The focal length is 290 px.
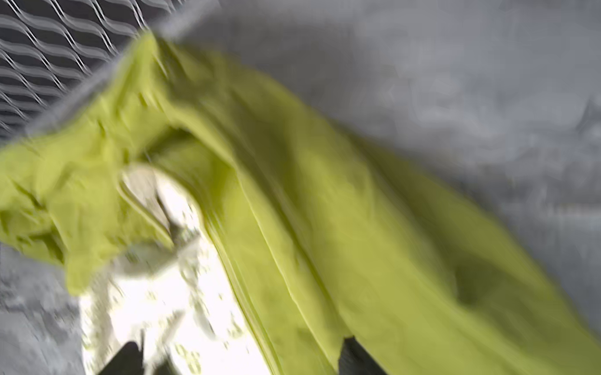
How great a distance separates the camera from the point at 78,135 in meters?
0.264

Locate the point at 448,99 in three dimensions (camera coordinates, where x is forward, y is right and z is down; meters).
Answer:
(0.260, 0.112, -0.064)

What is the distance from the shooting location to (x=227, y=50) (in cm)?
34.5

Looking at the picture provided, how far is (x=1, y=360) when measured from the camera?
490 mm

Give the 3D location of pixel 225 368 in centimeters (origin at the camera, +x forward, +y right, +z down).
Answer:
(26.8, -7.3, 16.3)

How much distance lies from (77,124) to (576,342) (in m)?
0.400

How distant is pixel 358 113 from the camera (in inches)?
11.15

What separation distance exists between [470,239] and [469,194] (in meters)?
0.052

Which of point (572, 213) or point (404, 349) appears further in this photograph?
point (572, 213)

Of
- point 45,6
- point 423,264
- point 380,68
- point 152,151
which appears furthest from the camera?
point 45,6

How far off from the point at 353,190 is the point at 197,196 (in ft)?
0.415

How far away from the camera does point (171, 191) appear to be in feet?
0.831

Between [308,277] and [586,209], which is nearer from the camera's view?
[308,277]

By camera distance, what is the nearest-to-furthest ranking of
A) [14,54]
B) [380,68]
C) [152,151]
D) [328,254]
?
1. [328,254]
2. [152,151]
3. [380,68]
4. [14,54]

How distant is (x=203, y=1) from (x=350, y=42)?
21.3cm

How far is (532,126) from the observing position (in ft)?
0.789

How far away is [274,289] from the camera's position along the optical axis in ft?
0.843

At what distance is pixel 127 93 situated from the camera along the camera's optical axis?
0.240 meters

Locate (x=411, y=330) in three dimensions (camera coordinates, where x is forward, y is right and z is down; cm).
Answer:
(19.5, 6.5, 8.2)

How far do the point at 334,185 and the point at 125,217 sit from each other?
0.723 feet

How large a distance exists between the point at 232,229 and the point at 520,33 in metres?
0.256

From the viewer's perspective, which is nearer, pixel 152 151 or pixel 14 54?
pixel 152 151

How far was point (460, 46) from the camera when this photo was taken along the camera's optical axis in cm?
26.1
